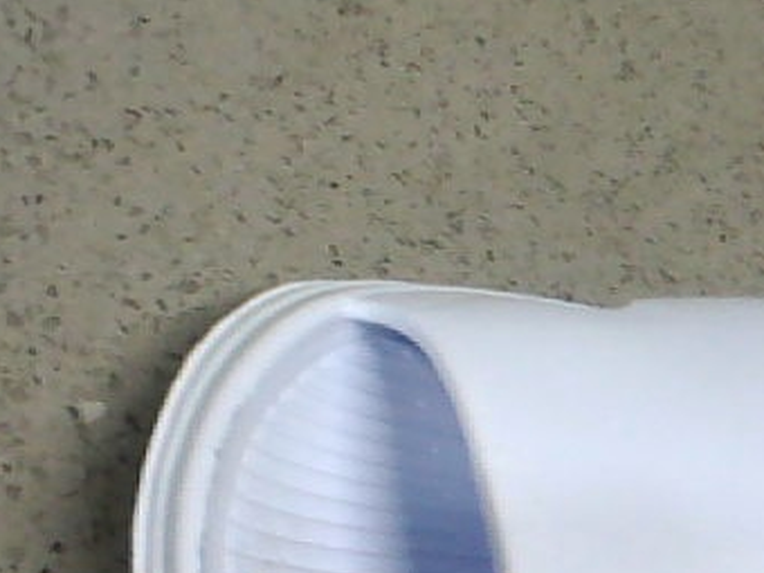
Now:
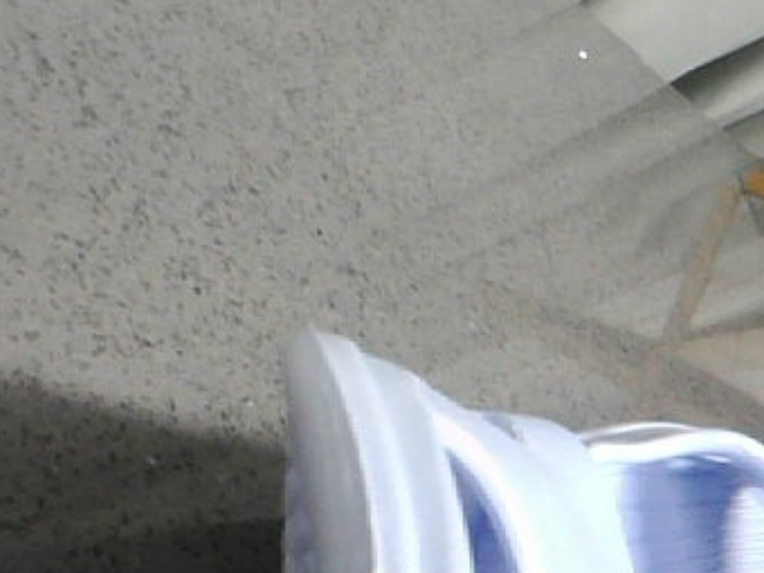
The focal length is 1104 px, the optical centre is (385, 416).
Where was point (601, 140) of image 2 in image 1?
out of view
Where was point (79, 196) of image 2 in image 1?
[619, 142]
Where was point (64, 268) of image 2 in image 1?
[601, 203]
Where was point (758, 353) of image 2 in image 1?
out of view
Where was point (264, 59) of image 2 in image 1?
out of view
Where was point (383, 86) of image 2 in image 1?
out of view
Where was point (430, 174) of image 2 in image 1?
out of view
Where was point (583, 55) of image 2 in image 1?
out of view
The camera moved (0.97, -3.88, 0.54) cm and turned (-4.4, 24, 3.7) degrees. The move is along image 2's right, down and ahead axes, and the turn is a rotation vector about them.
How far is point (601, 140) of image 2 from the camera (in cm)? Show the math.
In image 1: out of view, so can't triangulate
Depth by eye ≈ 65.1 cm
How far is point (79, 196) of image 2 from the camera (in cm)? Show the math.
In image 1: (619, 142)
Lens distortion: small
With the camera's turn undone = (619, 142) rotated by (4.4, -24, -3.7) degrees = (128, 48)
Disparity in y = 48 − 196 = -148 px
Pixels from centre = 48 − 416 = -368 px
Depth = (focal length × move down − pixels from centre × move ahead) ÷ disparity = (1104 × (-3.88) − (-368) × 0.54) ÷ (-148) = (-4283.52 − (-198.72)) ÷ (-148) = -4084.8 ÷ (-148) = 27.6 cm
